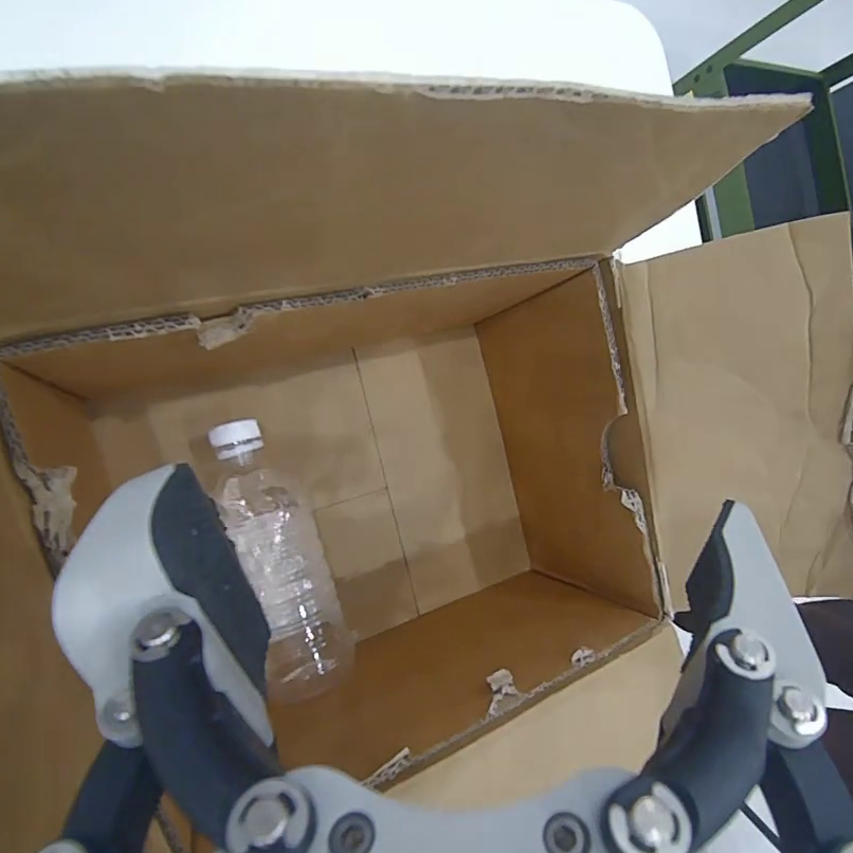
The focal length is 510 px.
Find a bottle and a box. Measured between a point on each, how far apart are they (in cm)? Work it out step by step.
Bottle: at (275, 561), depth ≈ 32.6 cm
Box: at (484, 428), depth ≈ 43.8 cm
Offset across the image ≈ 17.0 cm
Depth offset = 43.8 − 32.6 = 11.2 cm
Straight-line distance = √(offset across the image² + depth offset²) = √(17.0² + 11.2²) = 20.4 cm
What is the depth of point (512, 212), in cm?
19.4
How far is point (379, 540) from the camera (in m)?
0.401
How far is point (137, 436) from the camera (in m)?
0.325
